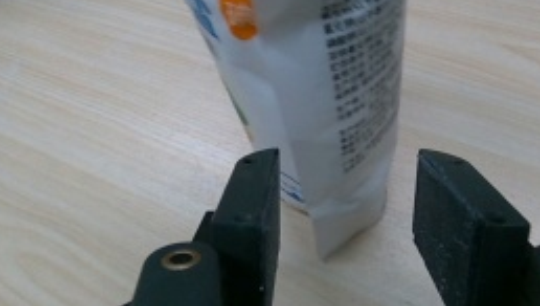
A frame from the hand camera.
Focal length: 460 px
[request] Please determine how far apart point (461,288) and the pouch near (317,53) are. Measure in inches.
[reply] 2.2 inches
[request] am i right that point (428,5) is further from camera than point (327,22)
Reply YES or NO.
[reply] YES
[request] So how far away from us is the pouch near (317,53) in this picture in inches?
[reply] 3.9 inches
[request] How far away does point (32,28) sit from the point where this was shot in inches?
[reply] 11.3 inches
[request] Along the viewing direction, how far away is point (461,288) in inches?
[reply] 2.9 inches
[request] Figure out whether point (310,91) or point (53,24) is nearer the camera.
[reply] point (310,91)
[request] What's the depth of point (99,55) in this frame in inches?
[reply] 10.3 inches
